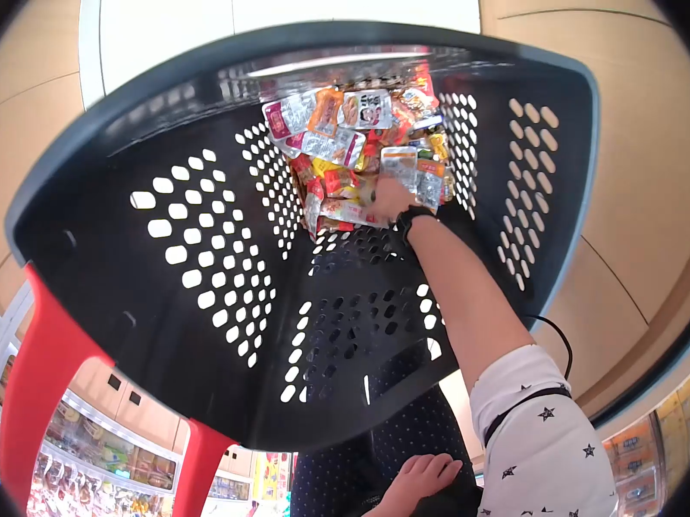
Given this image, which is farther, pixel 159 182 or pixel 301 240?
pixel 301 240

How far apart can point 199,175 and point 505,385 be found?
0.359 meters

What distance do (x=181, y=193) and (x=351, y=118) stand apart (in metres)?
0.327

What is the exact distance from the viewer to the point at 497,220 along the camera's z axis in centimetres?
37.9

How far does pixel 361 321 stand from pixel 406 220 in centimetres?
16.8

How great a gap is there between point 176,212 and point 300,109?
300 mm

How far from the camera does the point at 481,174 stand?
0.399m

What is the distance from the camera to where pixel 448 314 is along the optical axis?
10.19 inches

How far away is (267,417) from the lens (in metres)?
0.307

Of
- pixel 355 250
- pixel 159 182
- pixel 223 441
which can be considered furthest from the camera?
pixel 355 250

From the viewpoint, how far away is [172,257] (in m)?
0.213

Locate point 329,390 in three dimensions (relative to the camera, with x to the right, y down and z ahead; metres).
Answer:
(-0.021, 0.182, 0.334)

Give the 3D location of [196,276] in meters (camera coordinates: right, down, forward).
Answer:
(-0.153, 0.018, 0.242)

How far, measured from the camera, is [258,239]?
0.385 m

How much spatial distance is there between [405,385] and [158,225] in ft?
1.118

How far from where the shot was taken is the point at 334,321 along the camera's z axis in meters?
0.417

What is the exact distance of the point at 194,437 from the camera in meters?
0.201

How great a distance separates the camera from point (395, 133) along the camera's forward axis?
18.76 inches

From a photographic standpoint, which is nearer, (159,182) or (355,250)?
(159,182)

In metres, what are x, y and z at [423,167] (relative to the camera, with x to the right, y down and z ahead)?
(0.163, -0.189, 0.514)

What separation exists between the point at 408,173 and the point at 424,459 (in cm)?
51.8

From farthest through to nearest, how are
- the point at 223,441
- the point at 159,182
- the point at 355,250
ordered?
the point at 355,250 → the point at 223,441 → the point at 159,182
